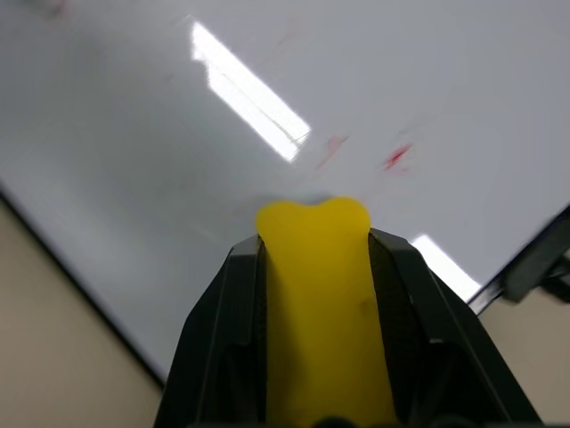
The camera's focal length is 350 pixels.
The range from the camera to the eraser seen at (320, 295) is 0.087 m.
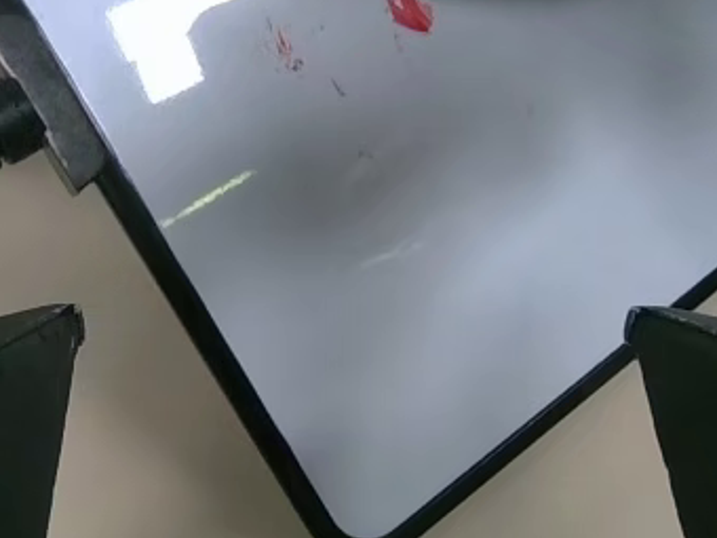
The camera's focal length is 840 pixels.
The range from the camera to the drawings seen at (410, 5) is 0.157 m.
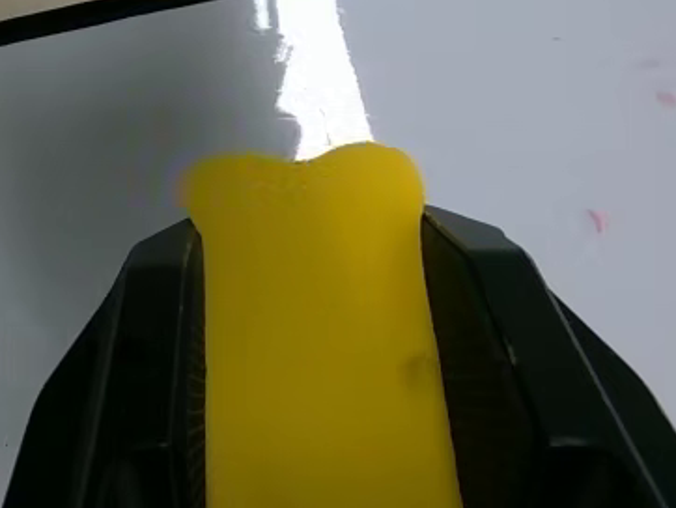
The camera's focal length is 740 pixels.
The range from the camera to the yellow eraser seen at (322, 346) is 0.090 m.
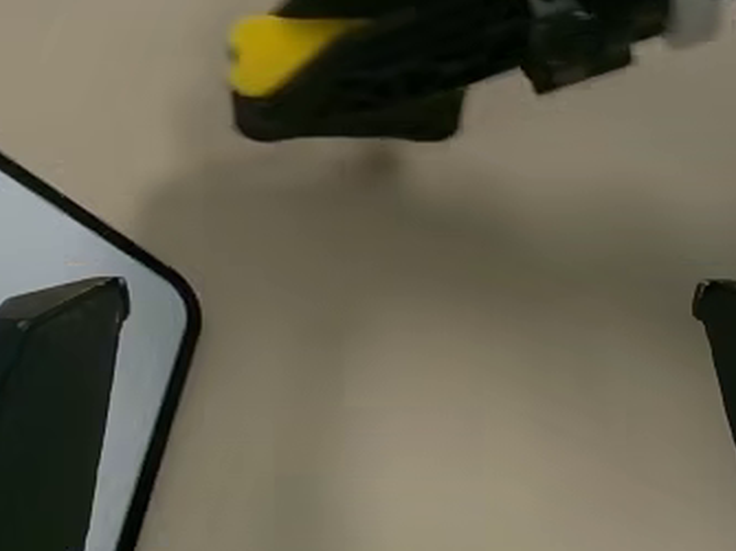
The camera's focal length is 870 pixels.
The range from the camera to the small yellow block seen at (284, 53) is 0.242 m.
